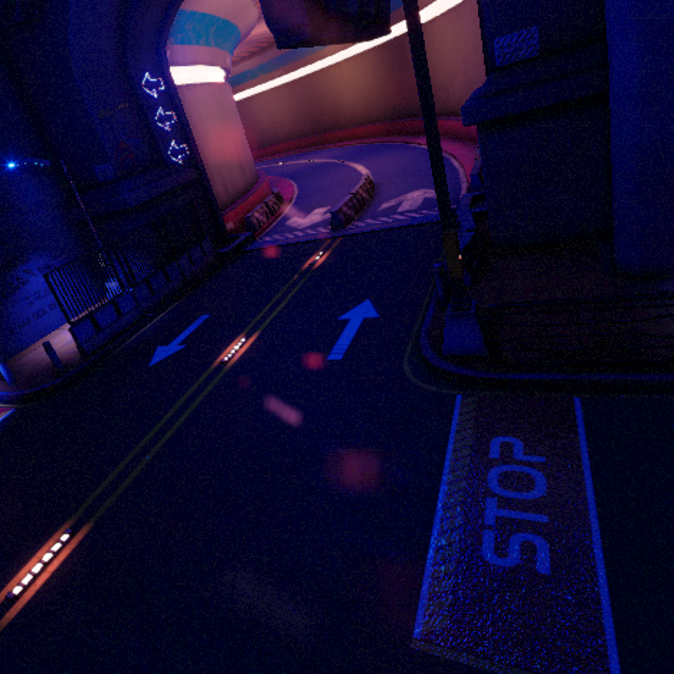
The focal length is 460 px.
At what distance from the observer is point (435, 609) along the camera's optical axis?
5.52m

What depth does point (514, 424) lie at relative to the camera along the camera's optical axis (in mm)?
7651

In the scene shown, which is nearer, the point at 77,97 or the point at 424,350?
the point at 424,350

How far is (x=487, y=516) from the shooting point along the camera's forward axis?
6.38 metres

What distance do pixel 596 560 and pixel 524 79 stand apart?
10.1 meters

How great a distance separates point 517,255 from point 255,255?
11.0m

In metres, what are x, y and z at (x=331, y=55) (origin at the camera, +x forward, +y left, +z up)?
(43.92, 0.61, 28.20)

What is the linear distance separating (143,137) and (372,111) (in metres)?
31.5

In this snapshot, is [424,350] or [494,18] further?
[494,18]

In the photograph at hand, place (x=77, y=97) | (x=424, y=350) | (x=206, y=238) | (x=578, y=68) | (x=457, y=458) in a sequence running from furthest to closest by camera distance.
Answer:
(x=206, y=238)
(x=77, y=97)
(x=578, y=68)
(x=424, y=350)
(x=457, y=458)

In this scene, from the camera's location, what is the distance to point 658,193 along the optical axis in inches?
362

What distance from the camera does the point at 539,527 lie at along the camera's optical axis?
6.10m

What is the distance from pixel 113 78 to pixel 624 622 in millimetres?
20369

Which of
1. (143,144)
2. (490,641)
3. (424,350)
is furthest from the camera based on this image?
(143,144)

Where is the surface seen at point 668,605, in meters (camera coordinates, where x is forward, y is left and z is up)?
(5.14, -3.20, -2.59)

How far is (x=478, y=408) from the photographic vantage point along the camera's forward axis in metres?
8.14

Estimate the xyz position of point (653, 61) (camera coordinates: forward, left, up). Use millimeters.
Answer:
(8112, -5351, 4752)

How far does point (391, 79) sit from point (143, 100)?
28.1 metres

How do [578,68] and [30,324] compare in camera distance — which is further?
[30,324]

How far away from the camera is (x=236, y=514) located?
7.29 meters

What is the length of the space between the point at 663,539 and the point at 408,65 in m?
38.4

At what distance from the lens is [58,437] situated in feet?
34.5

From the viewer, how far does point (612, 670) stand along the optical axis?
4773mm
